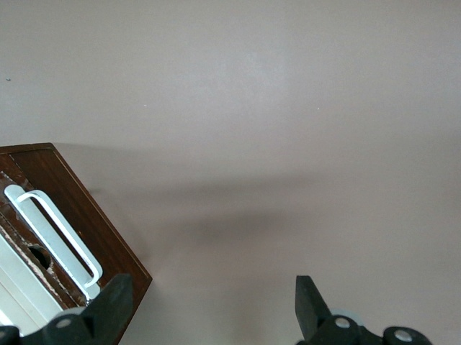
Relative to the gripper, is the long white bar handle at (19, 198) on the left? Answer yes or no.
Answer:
Yes.
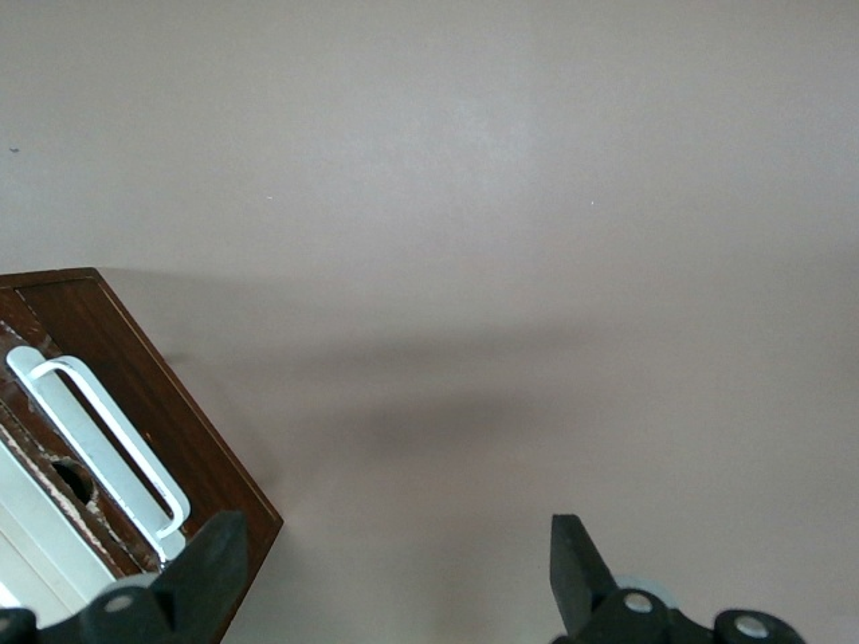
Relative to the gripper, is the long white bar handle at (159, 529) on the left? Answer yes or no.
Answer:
Yes.
